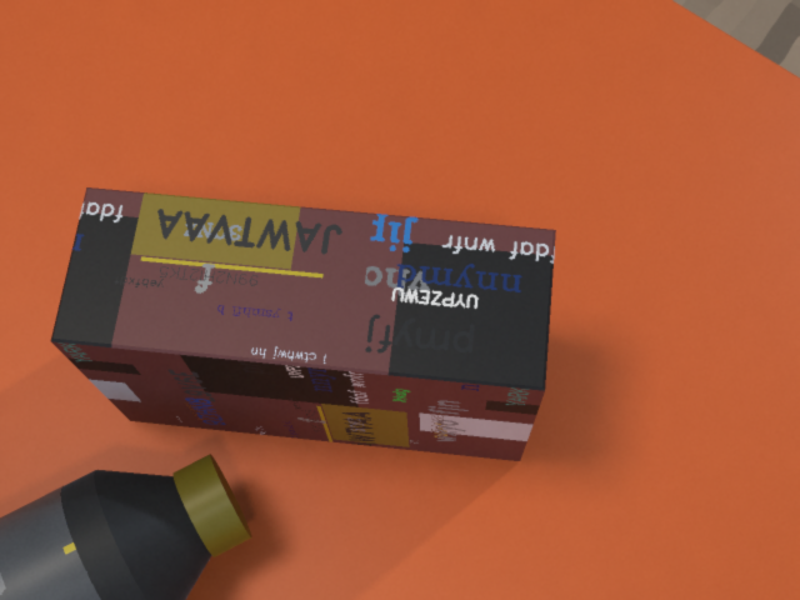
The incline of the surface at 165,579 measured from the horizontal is 58°.
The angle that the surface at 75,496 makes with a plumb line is 51°.
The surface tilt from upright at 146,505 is 55°.
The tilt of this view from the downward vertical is 21°.
